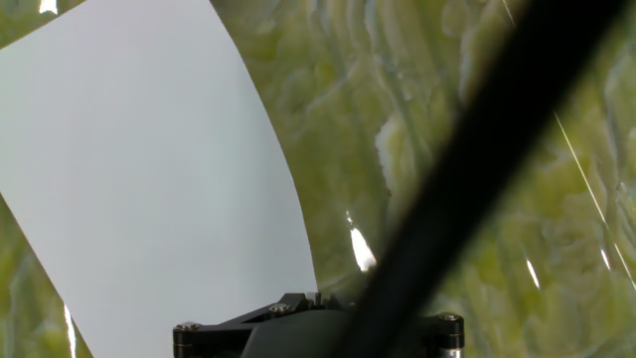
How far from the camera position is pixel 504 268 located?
356 mm

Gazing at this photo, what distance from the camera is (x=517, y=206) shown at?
0.357 meters

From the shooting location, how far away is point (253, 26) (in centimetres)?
35.7

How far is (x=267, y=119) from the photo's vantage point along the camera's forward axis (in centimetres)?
35.3

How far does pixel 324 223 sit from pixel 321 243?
0.016 metres

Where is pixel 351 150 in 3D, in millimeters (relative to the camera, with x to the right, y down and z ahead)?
(23, -28, 356)

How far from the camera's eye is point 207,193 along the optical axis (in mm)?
348

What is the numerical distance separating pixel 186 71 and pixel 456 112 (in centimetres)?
21.7

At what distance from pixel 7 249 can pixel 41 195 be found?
1.92 inches

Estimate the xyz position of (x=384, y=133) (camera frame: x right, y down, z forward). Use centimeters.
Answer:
(5.0, -4.1, 36.0)

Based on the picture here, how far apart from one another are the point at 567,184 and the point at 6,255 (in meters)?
0.439

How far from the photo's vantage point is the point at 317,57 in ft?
1.180

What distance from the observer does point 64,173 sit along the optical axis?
13.61 inches

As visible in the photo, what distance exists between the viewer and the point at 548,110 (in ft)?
1.184

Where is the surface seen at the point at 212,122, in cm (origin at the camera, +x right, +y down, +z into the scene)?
(-8.6, -4.9, 35.1)

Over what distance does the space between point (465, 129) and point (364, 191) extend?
3.77 inches

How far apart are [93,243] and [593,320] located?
0.390 m

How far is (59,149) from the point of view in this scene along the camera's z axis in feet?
1.137
